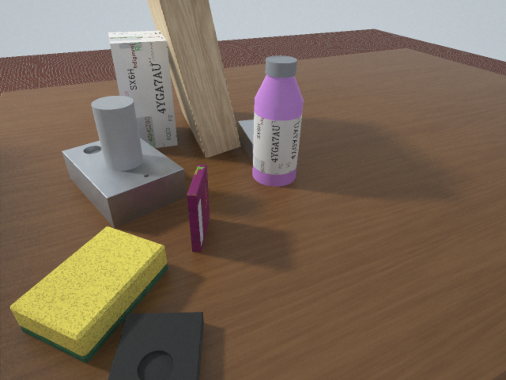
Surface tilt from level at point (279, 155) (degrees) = 90
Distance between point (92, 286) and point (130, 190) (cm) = 10.6
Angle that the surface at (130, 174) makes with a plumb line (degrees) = 90
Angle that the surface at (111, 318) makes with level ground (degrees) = 89
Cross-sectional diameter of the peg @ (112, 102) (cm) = 3.7
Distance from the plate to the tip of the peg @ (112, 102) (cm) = 6.2
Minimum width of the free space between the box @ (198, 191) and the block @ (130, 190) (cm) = 3.9
